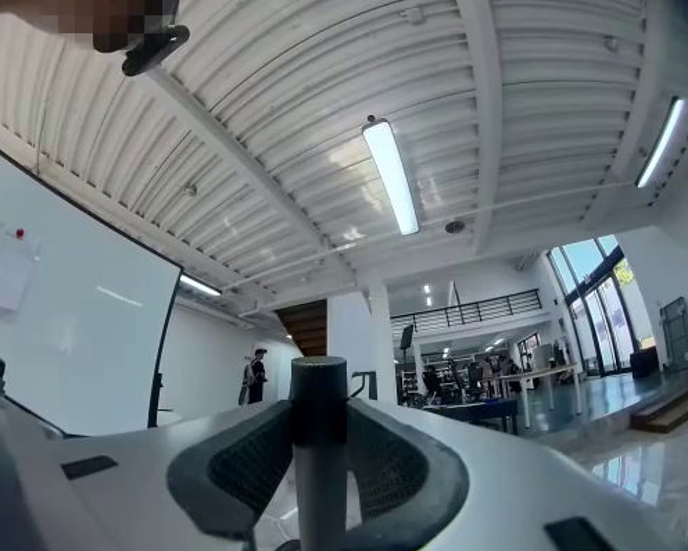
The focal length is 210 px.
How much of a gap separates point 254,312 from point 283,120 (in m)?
3.576

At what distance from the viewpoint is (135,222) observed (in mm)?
1921

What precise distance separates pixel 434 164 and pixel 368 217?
90.3 cm

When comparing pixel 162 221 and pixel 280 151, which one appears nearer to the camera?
pixel 280 151

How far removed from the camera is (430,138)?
1578 millimetres

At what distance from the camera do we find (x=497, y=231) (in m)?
2.614

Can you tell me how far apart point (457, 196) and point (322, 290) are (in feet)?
7.842

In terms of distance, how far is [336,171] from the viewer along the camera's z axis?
6.124 ft

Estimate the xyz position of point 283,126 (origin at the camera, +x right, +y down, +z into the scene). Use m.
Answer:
(-0.448, -1.187, 1.450)

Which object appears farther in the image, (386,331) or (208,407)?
(208,407)

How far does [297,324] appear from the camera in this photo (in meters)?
4.315

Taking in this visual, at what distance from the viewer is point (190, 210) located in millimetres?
2016

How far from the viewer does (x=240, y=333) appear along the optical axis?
4.626 metres

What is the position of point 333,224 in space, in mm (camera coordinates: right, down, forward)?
(-119, -615, 2479)

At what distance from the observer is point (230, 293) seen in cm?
344.3

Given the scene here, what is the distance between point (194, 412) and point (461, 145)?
5.755 metres

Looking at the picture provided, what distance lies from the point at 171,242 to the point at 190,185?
1.111 metres

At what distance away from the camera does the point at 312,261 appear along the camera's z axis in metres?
3.126

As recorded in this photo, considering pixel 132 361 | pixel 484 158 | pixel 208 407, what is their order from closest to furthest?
pixel 132 361 → pixel 484 158 → pixel 208 407

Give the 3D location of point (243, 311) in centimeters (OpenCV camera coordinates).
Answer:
(-218.0, 76.4, 417.6)

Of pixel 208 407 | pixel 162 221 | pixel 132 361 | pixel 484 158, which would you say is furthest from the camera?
pixel 208 407

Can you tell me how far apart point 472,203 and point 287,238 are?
225.2 centimetres

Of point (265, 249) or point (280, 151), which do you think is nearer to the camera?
point (280, 151)
